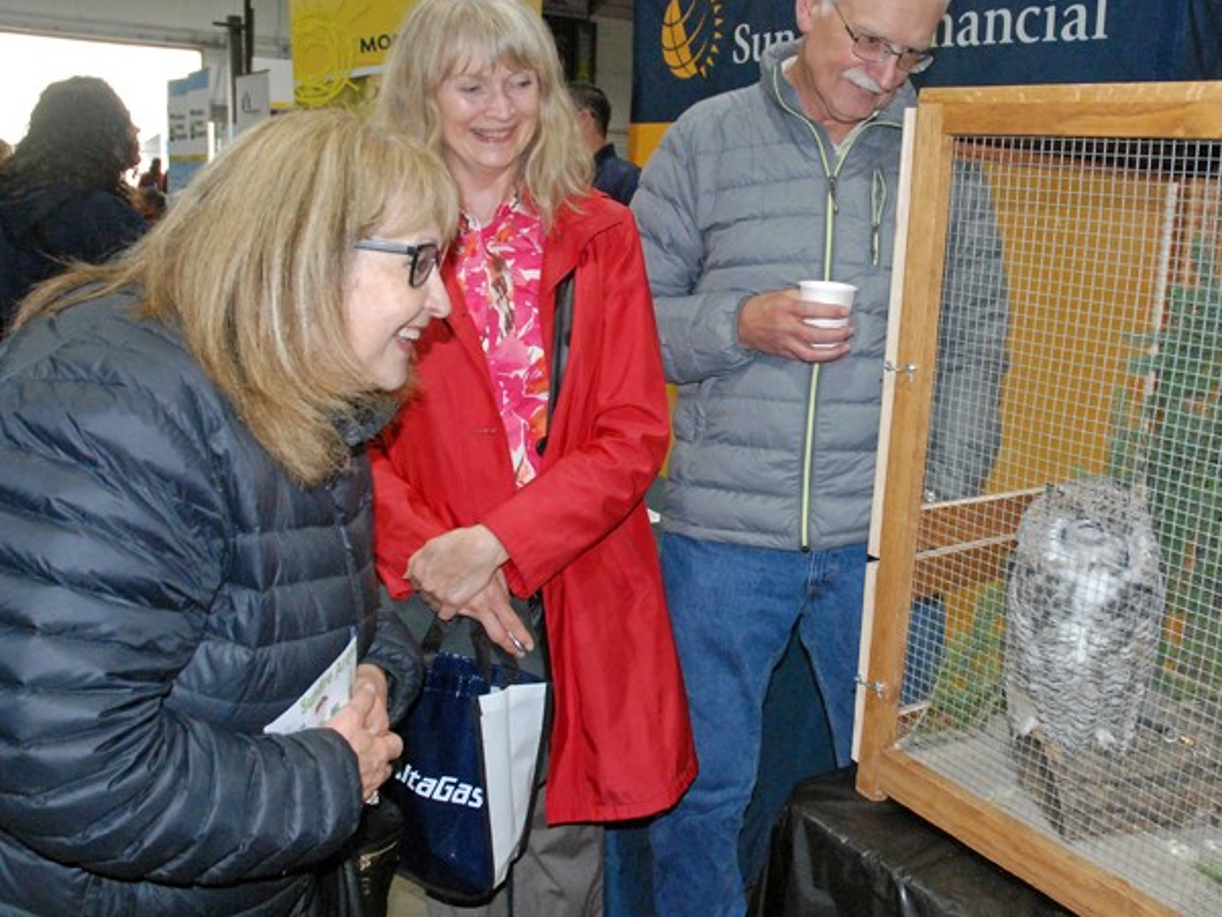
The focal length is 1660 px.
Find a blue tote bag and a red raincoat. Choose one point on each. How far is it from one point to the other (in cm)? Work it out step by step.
Blue tote bag: pixel (469, 769), depth ≈ 208.5 cm
Red raincoat: pixel (563, 512), depth ≈ 211.0 cm
Gap across the image ≈ 34.2 cm
Depth gap = 211.0 - 208.5 = 2.5 cm
Distance = √(gap across the image² + depth gap²) = √(34.2² + 2.5²) = 34.3 cm
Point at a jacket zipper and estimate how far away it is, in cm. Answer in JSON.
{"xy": [829, 276], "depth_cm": 222.0}
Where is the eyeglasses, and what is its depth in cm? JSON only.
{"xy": [886, 49], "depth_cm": 213.3}
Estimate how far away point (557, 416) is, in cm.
217.9
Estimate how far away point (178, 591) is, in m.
1.527
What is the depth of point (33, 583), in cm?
145.9
